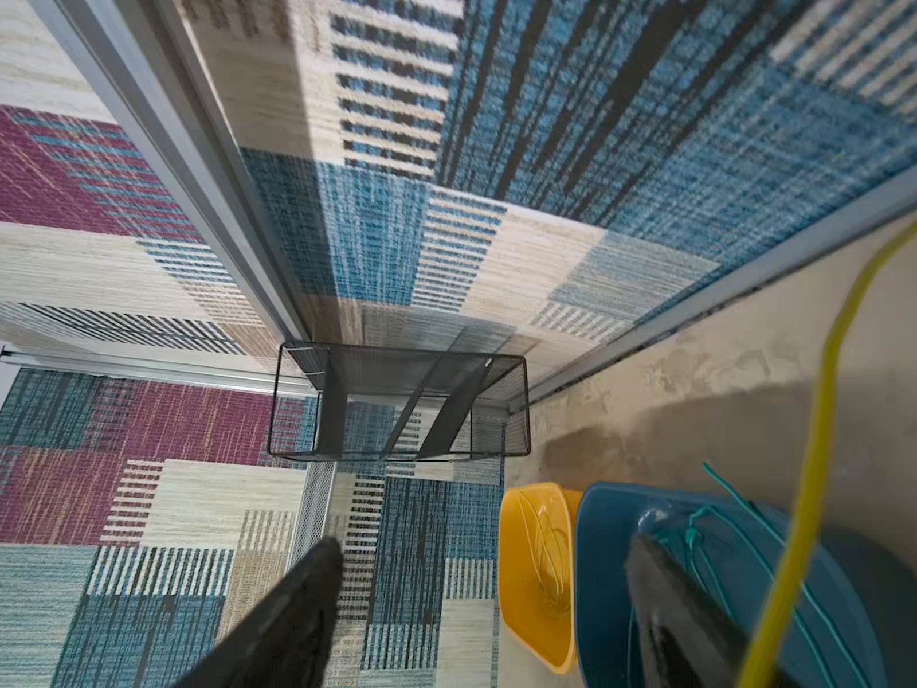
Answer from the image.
Q: How much does the wrist need to advance for the fingertips to be even with the blue tub @ column 875, row 603 in cm? Leave out the unit.
A: 3.0
Q: Horizontal and vertical move so the jaws point at the blue tub @ column 875, row 603 in cm?
A: right 15.7, then down 6.9
